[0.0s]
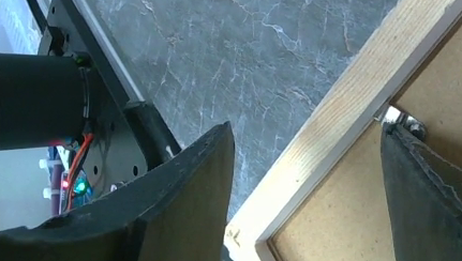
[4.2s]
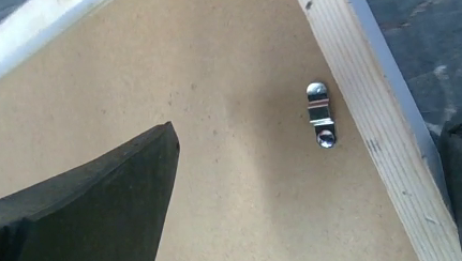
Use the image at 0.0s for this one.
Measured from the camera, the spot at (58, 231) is 7.1 cm away.
